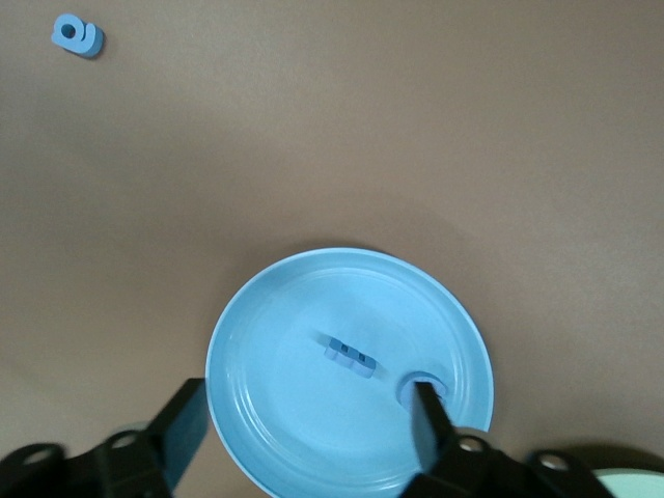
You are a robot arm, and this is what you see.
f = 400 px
In gripper coordinates, the vertical delta from the gripper's pointing axis to the blue plate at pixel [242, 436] is nine centimetres down.
In the photo, the blue letter is found to the right of the gripper.
Compared with the fingertips, the blue plate sits off to the side by six centimetres to the left.
